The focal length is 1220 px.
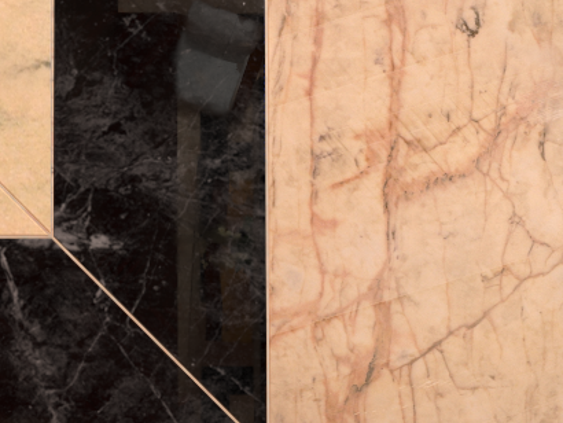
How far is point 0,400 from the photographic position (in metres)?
1.26

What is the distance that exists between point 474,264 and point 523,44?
0.24 meters

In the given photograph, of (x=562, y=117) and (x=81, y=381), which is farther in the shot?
(x=562, y=117)

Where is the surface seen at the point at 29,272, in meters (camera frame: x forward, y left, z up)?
(1.27, 0.27, -0.07)

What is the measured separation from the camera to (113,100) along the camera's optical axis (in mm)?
1295

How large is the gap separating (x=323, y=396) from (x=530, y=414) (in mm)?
221

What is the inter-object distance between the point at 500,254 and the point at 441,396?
0.54 feet

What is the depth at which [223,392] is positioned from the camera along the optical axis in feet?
4.25

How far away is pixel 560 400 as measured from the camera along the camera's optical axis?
1.34 metres

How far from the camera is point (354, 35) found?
4.38 ft

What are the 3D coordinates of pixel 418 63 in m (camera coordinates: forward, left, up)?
(1.34, -0.14, 0.16)

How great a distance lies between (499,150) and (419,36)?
15cm

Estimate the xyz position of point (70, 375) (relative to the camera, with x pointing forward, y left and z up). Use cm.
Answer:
(127, 22, -17)

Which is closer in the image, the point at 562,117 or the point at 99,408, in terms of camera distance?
the point at 99,408

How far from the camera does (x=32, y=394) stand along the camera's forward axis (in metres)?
1.27

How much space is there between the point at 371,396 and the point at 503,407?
140 mm

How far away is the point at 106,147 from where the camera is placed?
1.29m

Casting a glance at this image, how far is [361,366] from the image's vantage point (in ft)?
4.31

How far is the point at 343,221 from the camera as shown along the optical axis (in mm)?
1321

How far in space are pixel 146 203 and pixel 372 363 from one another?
0.29 meters
